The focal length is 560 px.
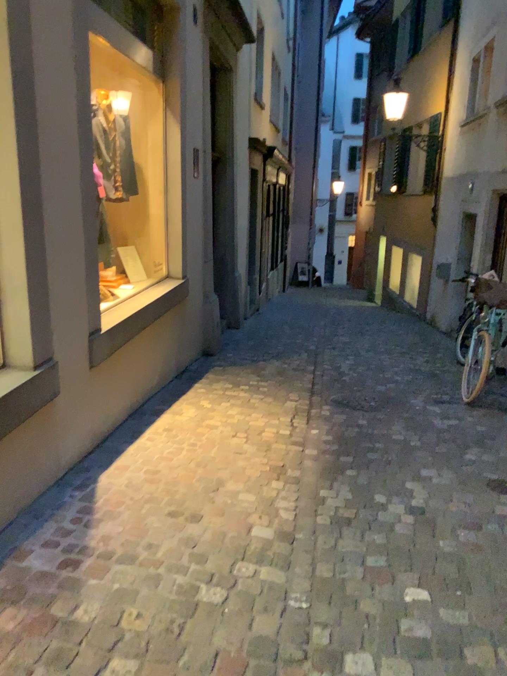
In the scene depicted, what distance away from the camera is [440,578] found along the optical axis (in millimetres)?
2293

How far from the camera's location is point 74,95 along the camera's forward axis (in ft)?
9.05

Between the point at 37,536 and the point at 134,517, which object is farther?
the point at 134,517

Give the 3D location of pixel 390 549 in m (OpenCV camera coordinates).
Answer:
(0.62, 0.98, 2.50)

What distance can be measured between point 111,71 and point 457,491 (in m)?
3.99

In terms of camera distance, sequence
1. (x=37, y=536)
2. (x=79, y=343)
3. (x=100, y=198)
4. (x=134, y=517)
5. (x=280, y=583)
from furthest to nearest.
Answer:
(x=100, y=198) > (x=79, y=343) > (x=134, y=517) > (x=37, y=536) > (x=280, y=583)

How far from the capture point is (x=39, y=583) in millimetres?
2061

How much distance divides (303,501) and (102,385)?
1411 millimetres

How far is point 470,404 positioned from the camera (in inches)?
189

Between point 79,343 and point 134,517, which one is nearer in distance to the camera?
point 134,517

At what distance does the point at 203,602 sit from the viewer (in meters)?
2.05

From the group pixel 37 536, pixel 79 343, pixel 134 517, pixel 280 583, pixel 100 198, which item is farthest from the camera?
pixel 100 198

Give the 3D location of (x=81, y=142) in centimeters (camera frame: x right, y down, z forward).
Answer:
(-89, -98, 292)

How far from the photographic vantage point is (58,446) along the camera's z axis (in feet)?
9.41

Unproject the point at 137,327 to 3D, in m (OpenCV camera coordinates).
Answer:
(-0.85, -0.02, 4.11)

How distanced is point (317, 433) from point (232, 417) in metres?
0.67

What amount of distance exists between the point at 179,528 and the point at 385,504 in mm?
1102

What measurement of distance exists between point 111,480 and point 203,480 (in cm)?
49

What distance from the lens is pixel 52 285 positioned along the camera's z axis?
8.91ft

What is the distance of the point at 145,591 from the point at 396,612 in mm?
933

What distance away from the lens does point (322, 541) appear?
2.56 metres

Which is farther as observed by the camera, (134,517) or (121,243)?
(121,243)

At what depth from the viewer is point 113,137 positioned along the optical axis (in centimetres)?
462
